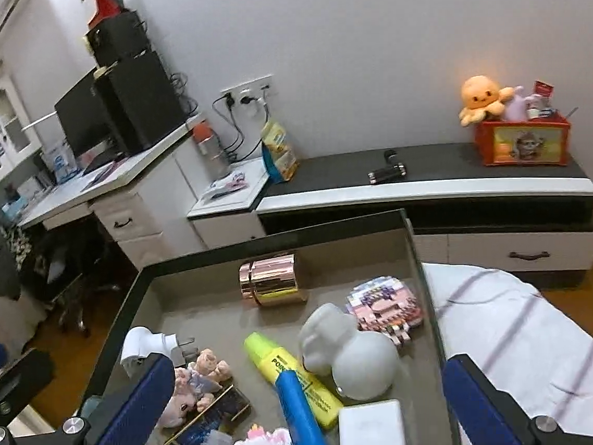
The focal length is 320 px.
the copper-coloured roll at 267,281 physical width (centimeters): 5.2
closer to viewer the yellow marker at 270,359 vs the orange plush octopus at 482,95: yellow marker
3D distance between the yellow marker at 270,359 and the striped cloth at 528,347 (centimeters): 19.5
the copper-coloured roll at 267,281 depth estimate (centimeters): 27.3
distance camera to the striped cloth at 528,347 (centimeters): 18.9
